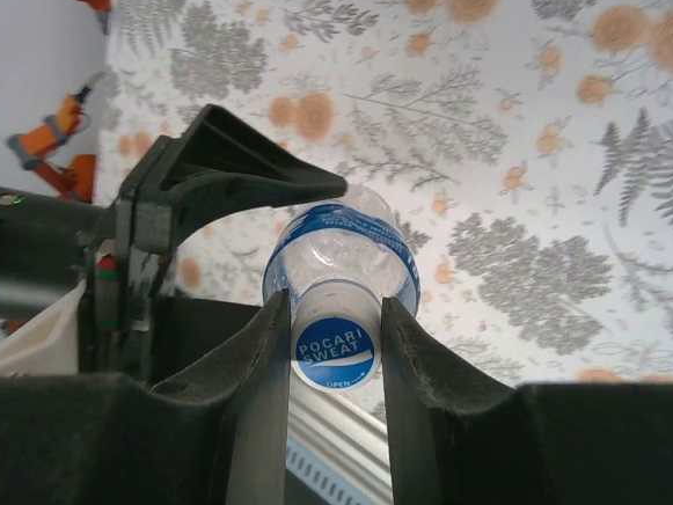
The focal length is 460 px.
### Pick the nearer of the blue label located at (x=334, y=218) and the spot at (x=578, y=189).
[A] the spot at (x=578, y=189)
[B] the blue label located at (x=334, y=218)
B

### I need to know: is the spot at (x=565, y=160) nearer the camera than the spot at (x=308, y=178) is?
[A] Yes
[B] No
B

### Please report the distance between the lens and the spot at (x=266, y=360).
[A] 20.1 cm
[B] 9.2 cm
[C] 43.9 cm
B

### Tell which is farther away: the spot at (x=394, y=269) or the spot at (x=358, y=109).
[A] the spot at (x=358, y=109)
[B] the spot at (x=394, y=269)
A

### Taking 20 cm as the threshold, is the spot at (x=378, y=452) beyond it from the camera?
[A] Yes
[B] No
A

### Estimate the true distance between the blue label located at (x=334, y=218) and the spot at (x=308, y=178).
[A] 7.4 cm
[B] 4.7 cm
B

